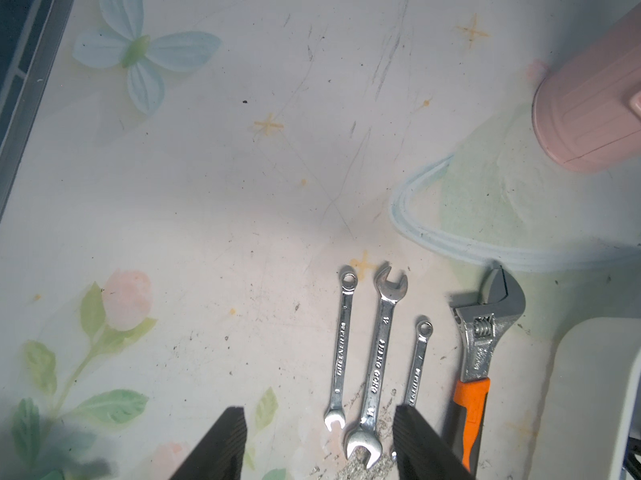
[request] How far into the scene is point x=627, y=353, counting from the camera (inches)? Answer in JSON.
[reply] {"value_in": 6.9}
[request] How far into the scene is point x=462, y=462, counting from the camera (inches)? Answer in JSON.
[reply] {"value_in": 7.9}
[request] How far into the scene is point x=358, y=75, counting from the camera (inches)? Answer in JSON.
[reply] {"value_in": 9.5}
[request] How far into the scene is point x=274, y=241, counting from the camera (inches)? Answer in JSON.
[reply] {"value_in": 8.8}
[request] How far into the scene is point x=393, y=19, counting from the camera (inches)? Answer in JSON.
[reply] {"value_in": 9.7}
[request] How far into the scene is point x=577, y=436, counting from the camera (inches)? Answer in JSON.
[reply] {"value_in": 7.4}
